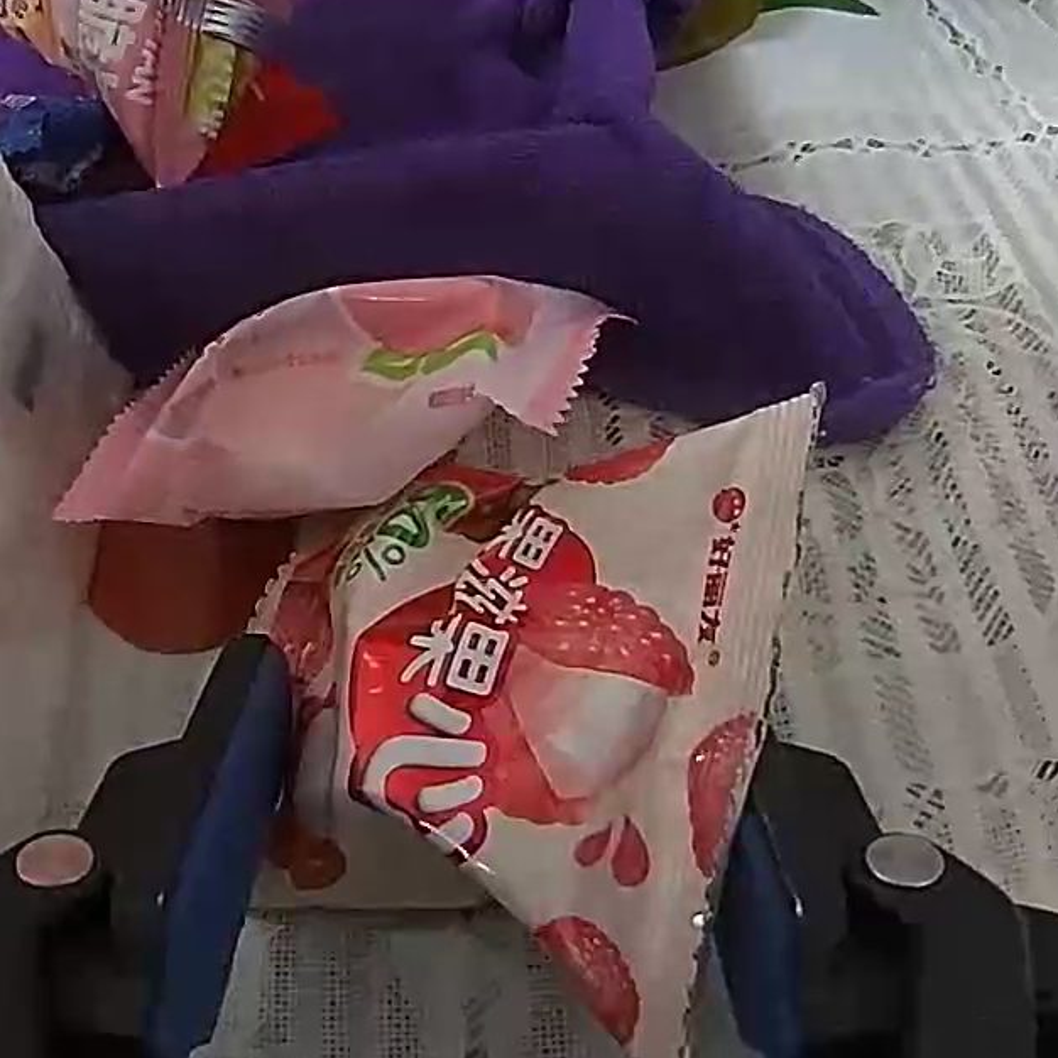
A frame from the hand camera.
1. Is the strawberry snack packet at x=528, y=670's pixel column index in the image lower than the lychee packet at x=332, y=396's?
no
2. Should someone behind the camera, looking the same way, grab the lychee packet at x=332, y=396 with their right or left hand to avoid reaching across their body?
left
